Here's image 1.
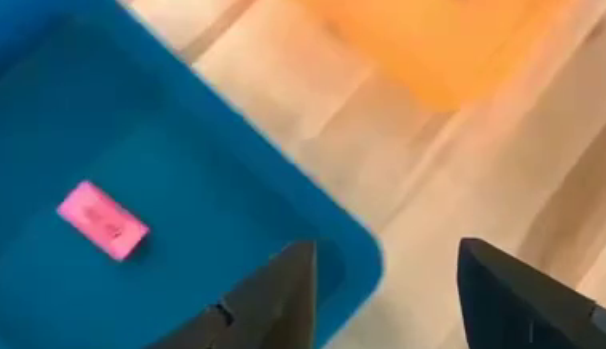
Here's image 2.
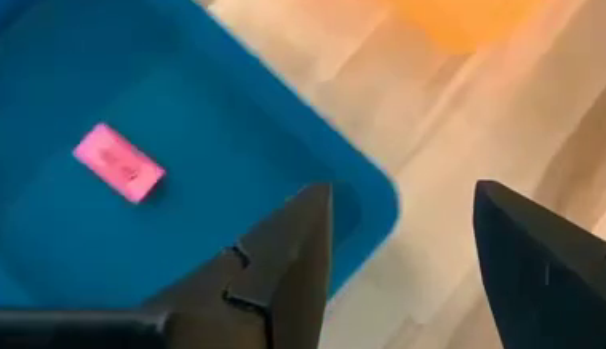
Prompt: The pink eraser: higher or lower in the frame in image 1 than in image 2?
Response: lower

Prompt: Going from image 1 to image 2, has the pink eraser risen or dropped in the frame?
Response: risen

